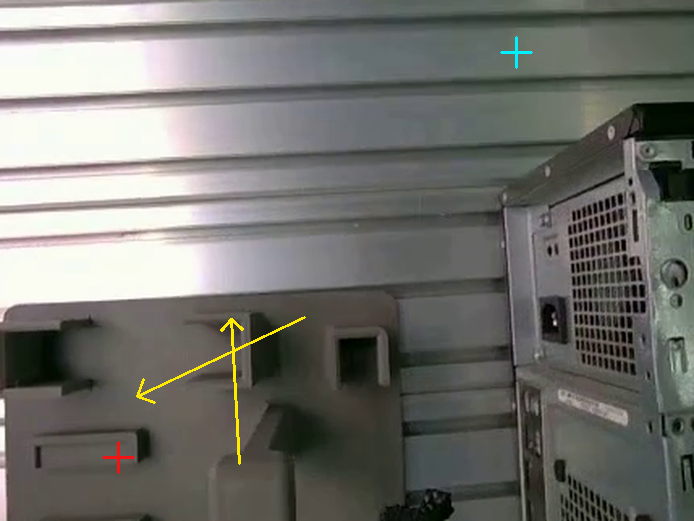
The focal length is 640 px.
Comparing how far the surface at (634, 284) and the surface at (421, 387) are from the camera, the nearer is the surface at (634, 284).
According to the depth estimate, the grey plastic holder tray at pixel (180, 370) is 355 mm from the camera.
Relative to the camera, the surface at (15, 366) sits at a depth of 328 mm.
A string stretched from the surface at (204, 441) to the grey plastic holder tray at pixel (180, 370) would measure 41 mm.
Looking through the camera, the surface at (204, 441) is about 353 mm away.
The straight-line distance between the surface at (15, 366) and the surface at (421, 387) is 216 mm.
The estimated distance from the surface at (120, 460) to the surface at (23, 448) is 56 mm.
